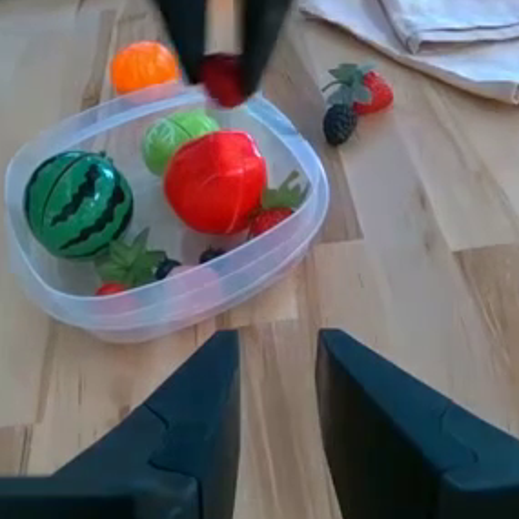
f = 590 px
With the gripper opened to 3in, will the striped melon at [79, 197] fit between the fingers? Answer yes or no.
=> Yes.
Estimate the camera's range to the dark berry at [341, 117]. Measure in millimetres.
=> 385mm.
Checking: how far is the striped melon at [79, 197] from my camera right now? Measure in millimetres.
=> 304mm.
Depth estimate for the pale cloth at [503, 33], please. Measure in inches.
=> 17.4in.
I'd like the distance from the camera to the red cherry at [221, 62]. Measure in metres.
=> 0.256m.
